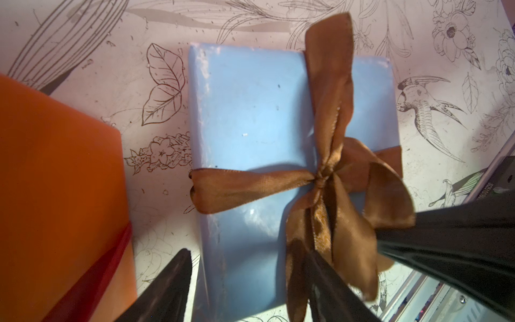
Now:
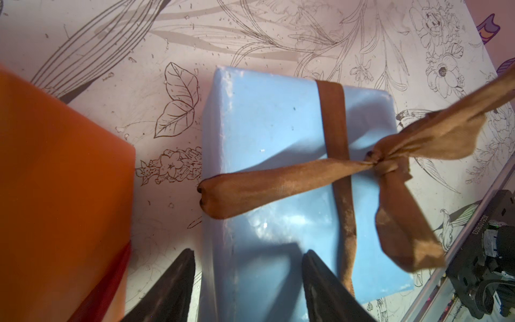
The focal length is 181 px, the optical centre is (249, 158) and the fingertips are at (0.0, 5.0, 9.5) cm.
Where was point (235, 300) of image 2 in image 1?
[224, 285]
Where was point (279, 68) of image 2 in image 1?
[269, 41]
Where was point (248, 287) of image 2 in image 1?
[236, 273]
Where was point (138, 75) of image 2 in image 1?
[118, 60]
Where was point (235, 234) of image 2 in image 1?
[220, 222]
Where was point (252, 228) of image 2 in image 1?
[238, 215]
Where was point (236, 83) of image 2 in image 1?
[212, 62]
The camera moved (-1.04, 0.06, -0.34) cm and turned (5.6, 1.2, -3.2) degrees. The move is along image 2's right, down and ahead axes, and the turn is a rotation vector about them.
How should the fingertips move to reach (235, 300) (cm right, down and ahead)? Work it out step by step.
In image 1: (224, 285)
Lens distortion: small
Without the rotation = (224, 285) rotated by (-5.6, -1.2, 3.2) degrees = (210, 312)
Disparity in x = 210 − 235 = -25 px
Pixels from centre = 210 − 249 = -39 px
Depth = (focal length × move right − pixels from centre × move ahead) / disparity = (181 × (-1.04) − (-39) × (-0.34)) / (-25) = (-188.24 − 13.26) / (-25) = -201.5 / (-25) = 8.1 cm
Right of the camera ≈ -0.6 cm
Down from the camera ≈ 6.0 cm
Offset = (right, down, depth) − fingertips = (-0.6, 6.0, 8.1) − (0.0, 5.0, 9.5) = (-0.6, 1.0, -1.4) cm
Is that point where the fingertips would close? yes
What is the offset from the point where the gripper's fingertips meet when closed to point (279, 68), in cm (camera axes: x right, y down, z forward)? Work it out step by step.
In image 1: (269, 41)
Lens distortion: small
Without the rotation = (269, 41) rotated by (-5.6, -1.2, 3.2) degrees = (270, 66)
Disparity in x = 270 − 279 = -9 px, too small to triangulate
Estimated depth ≈ 20.0 cm
Right of the camera ≈ 3.3 cm
Down from the camera ≈ -9.3 cm
Offset = (right, down, depth) − fingertips = (3.3, -9.3, 20.0) − (0.0, 5.0, 9.5) = (3.3, -14.3, 10.5) cm
Is that point where the fingertips would close? no
